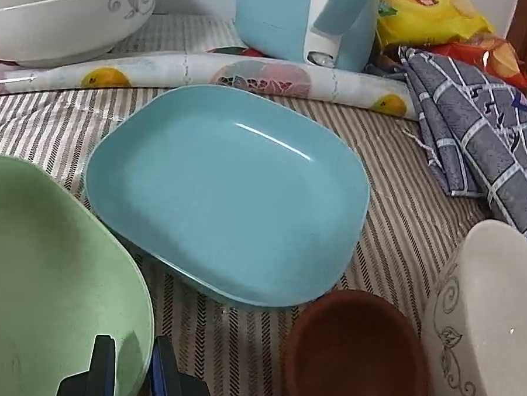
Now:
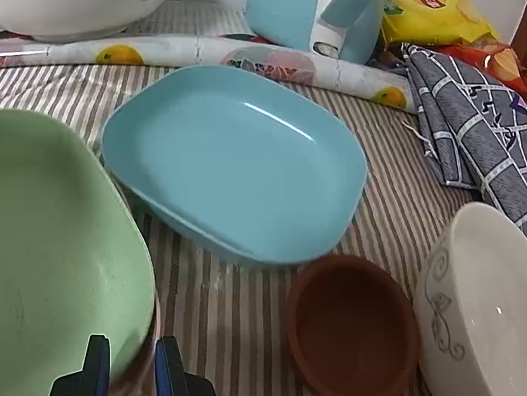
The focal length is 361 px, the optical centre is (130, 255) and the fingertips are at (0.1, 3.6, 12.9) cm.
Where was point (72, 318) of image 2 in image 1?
[69, 360]
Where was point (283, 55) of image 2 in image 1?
[277, 68]
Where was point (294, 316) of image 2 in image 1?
[293, 361]
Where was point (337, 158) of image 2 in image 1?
[338, 179]
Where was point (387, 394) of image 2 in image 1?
out of view
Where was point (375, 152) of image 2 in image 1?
[377, 167]
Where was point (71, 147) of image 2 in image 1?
[53, 191]
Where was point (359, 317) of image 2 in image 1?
[364, 355]
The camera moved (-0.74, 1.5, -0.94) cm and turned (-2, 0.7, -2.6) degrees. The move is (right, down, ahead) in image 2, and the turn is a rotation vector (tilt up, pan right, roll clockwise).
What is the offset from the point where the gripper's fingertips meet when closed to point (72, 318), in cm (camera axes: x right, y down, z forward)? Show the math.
In image 1: (69, 360)
Lens distortion: too large to triangulate
Depth by eye ≈ 15.2 cm
Right of the camera = (x - centre x) · depth / focal length = (72 - 130) · 15.2 / 361 = -2.4 cm
Down from the camera = (y - centre y) · depth / focal length = (318 - 255) · 15.2 / 361 = 2.7 cm
Offset = (right, down, depth) - fingertips = (-2.4, 2.7, 15.2) - (0.1, 3.6, 12.9) = (-2.5, -0.9, 2.3) cm
Between the fingers? no
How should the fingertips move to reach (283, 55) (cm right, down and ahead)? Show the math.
In image 1: (277, 68)
Lens distortion: too large to triangulate
Depth by eye ≈ 24.3 cm
Right of the camera ≈ 12.6 cm
Down from the camera ≈ -16.3 cm
Offset = (right, down, depth) - fingertips = (12.6, -16.3, 24.3) - (0.1, 3.6, 12.9) = (12.5, -19.9, 11.4) cm
Between the fingers? no
